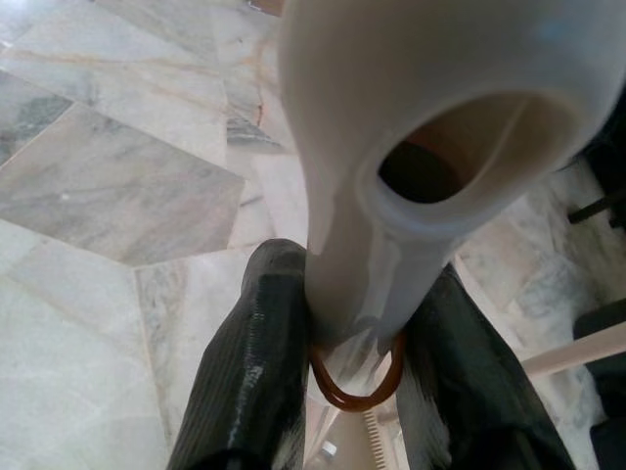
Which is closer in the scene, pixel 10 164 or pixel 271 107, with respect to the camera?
pixel 10 164

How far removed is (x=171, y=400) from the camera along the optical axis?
0.675m

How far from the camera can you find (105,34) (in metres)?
0.954

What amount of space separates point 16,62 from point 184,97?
0.337m

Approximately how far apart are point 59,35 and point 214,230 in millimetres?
579

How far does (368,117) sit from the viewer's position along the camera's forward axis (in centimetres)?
7.0

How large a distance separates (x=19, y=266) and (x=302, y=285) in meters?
0.786

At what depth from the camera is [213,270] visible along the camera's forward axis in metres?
0.812

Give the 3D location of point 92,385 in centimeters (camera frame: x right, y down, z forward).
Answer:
(-36.2, 24.3, 63.8)

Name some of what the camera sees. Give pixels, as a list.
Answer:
- cream broom handle [421,148]

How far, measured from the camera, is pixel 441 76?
0.068m

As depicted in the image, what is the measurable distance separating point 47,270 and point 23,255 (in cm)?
4.7

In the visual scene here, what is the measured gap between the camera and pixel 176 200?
2.775 feet

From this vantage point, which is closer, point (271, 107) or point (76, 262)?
point (76, 262)

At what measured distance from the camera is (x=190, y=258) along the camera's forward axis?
2.638 ft

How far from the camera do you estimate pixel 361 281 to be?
0.063 m

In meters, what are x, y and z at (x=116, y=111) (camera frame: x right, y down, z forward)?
(-0.444, -0.273, 0.878)

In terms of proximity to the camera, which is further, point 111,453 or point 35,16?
point 35,16
